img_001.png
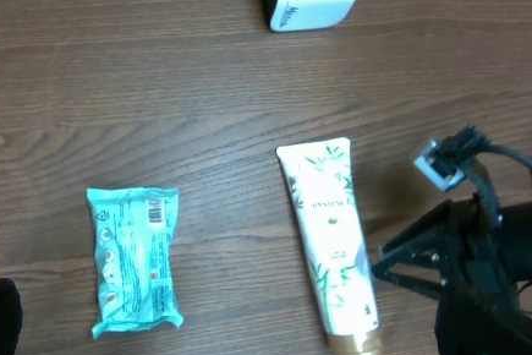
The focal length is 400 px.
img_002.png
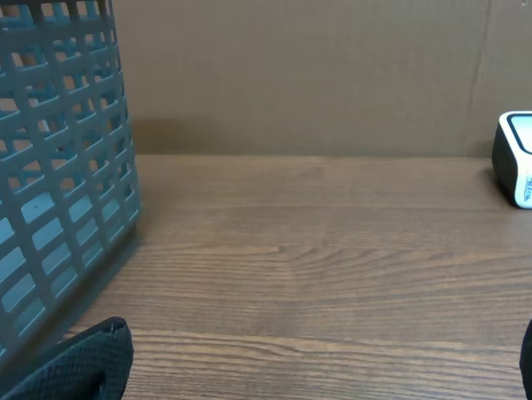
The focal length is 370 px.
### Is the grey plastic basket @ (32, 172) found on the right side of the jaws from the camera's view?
No.

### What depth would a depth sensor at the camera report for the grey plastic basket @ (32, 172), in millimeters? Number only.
254

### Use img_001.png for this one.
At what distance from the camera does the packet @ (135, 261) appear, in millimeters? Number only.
353

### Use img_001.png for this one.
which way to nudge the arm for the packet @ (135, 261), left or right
left

